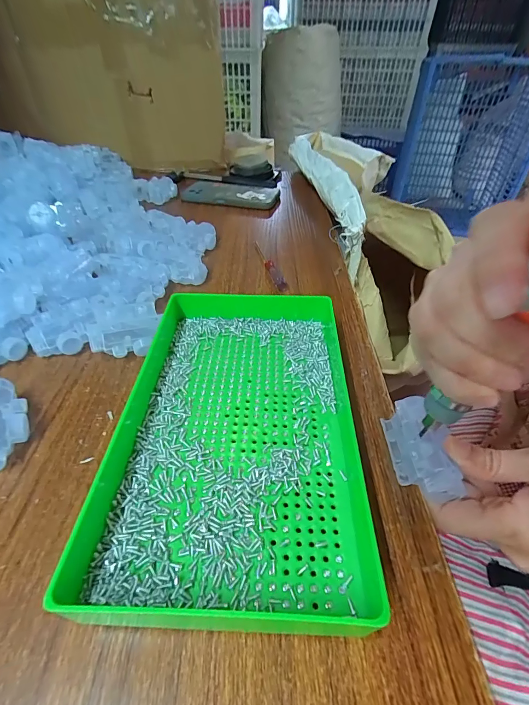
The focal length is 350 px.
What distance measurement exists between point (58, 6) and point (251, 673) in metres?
0.836

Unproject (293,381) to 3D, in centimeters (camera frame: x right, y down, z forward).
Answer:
(2.3, 2.3, 28.2)

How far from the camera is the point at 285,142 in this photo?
1767mm

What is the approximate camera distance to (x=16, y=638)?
0.172m

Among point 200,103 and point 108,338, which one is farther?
point 200,103

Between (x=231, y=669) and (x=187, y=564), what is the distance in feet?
0.161

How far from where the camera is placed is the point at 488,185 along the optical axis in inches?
79.41

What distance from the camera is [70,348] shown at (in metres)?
0.314

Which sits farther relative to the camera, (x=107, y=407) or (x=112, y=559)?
(x=107, y=407)

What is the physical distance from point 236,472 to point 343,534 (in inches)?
2.84

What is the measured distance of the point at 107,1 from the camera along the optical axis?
1.724 feet

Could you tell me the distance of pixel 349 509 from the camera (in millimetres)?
208

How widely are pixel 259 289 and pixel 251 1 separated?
1679mm

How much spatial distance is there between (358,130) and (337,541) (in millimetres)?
2431

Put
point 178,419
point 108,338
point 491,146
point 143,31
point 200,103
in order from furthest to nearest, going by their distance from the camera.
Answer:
point 491,146 > point 200,103 > point 143,31 > point 108,338 > point 178,419

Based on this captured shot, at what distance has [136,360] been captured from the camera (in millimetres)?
319

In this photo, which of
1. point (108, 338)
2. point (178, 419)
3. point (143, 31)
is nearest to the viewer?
point (178, 419)

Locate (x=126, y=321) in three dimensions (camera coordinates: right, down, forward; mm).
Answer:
(-121, -27, 310)

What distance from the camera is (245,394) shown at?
273 mm

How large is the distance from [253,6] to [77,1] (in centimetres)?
132.3

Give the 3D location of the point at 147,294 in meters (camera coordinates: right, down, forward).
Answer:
(-0.121, -0.059, 0.363)

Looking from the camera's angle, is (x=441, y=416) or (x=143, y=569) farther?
(x=441, y=416)

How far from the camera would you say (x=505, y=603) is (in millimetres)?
249
